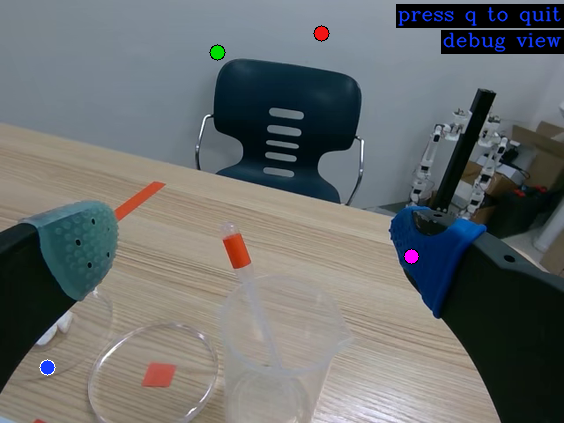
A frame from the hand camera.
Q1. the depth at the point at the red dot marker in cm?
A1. 117 cm

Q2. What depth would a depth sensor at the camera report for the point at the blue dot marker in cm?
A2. 26 cm

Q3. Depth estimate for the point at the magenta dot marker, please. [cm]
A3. 10 cm

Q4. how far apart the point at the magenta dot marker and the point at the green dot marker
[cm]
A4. 113 cm

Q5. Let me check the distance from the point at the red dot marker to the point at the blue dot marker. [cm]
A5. 121 cm

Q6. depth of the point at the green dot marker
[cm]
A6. 108 cm

